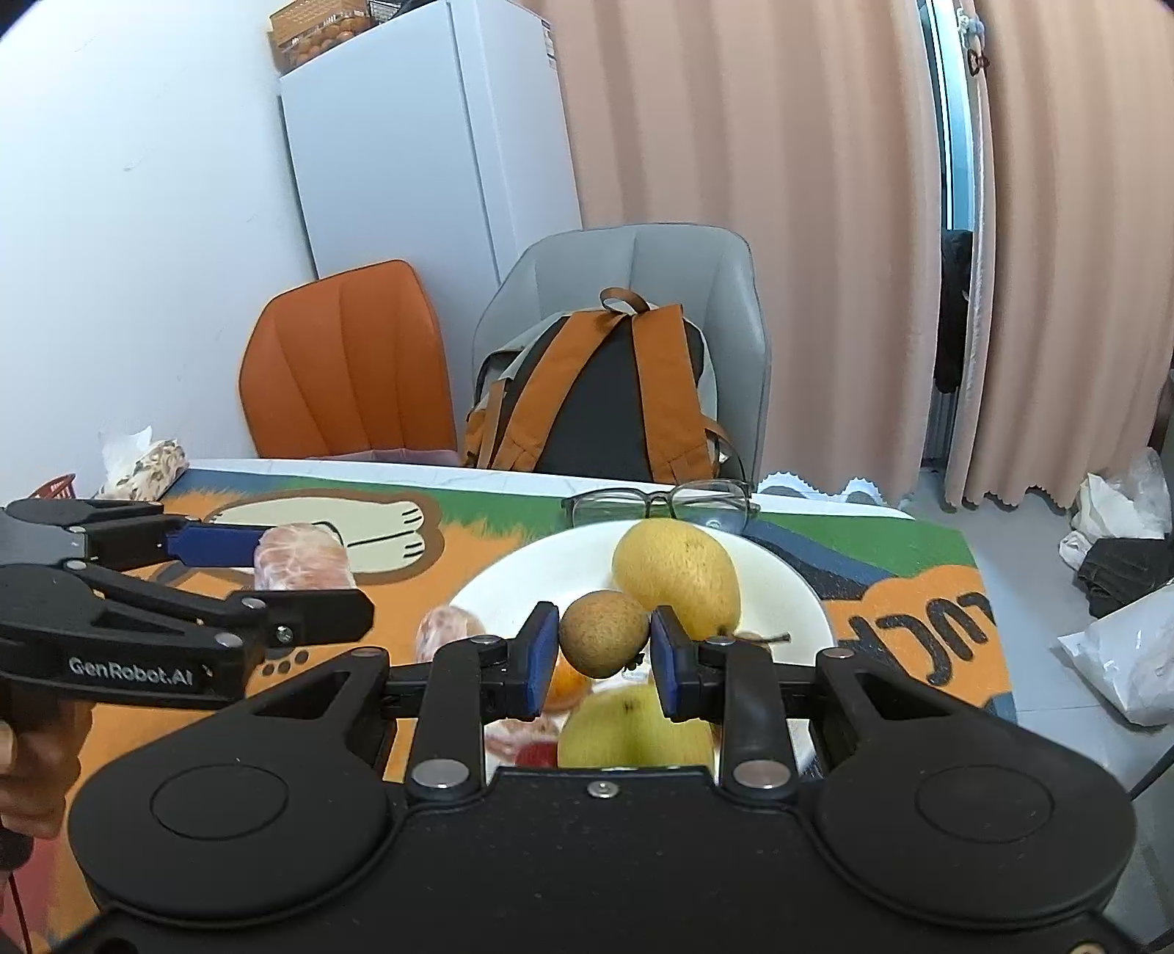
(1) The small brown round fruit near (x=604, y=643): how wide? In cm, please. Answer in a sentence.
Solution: My estimate is 2.2 cm.
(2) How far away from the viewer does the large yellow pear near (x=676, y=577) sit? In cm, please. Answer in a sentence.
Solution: I'd say 26.4 cm.
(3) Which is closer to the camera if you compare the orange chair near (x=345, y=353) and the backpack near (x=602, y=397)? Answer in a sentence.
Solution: It's the backpack.
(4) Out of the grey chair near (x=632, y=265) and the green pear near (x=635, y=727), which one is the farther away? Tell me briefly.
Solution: The grey chair, by depth.
